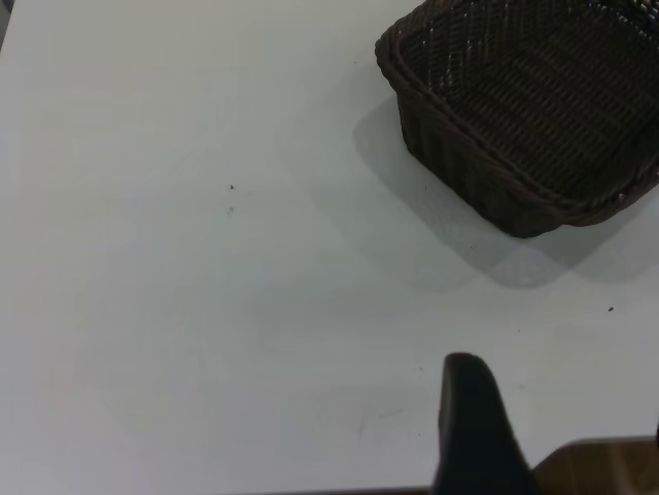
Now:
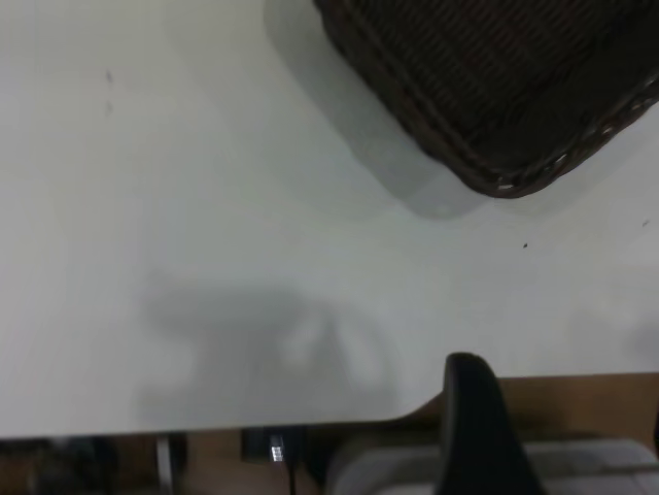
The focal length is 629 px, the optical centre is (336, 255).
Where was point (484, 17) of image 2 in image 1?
[539, 124]
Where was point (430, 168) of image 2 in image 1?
[508, 245]
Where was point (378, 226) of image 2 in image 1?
[465, 295]
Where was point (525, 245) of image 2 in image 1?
[611, 310]
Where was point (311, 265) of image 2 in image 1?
[404, 331]
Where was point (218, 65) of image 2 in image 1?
[317, 174]
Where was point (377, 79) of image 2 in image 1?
[454, 143]
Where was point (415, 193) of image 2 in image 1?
[497, 266]
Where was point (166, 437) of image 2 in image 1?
out of view
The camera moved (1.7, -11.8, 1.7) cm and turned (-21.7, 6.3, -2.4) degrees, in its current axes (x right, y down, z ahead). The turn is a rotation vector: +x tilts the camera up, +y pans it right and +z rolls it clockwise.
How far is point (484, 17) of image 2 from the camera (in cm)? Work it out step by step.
Same point in image 1: (539, 124)
Lens distortion: small
Without the rotation = (539, 124) rotated by (21.7, -6.3, 2.4) degrees = (503, -142)
Shift in y = -142 - 17 = -159 px
Pixels from centre = -142 - 255 = -397 px
Depth = (focal length · move down - pixels from centre · move ahead) / shift = (629 · (-11.8) - (-397) · 1.7) / (-159) = (-7422.2 - (-674.9)) / (-159) = -6747.3 / (-159) = 42.4 cm
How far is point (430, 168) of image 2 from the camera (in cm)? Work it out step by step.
Same point in image 1: (508, 245)
Lens distortion: small
Without the rotation = (508, 245) rotated by (21.7, -6.3, 2.4) degrees = (451, 3)
Shift in y = 3 - 168 = -165 px
Pixels from centre = 3 - 255 = -252 px
Depth = (focal length · move down - pixels from centre · move ahead) / shift = (629 · (-11.8) - (-252) · 1.7) / (-165) = (-7422.2 - (-428.4)) / (-165) = -6993.8 / (-165) = 42.4 cm
